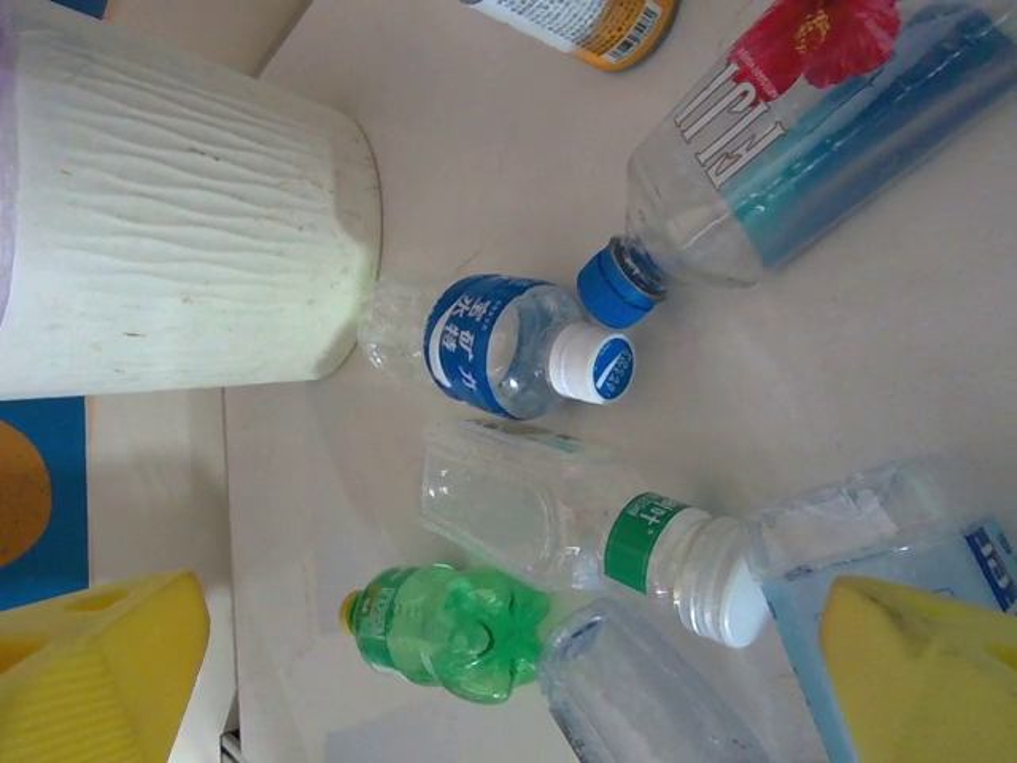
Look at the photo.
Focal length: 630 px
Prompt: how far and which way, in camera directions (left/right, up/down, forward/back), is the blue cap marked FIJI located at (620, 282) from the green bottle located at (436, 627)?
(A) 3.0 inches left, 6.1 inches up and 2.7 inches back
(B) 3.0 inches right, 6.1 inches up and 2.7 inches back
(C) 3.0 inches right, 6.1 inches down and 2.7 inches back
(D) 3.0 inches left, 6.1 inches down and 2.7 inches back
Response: B

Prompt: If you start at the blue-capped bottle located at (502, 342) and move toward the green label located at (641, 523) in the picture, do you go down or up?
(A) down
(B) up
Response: A

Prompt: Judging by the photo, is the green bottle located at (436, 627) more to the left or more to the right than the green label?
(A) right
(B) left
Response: B

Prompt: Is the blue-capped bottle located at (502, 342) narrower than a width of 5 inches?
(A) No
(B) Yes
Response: B

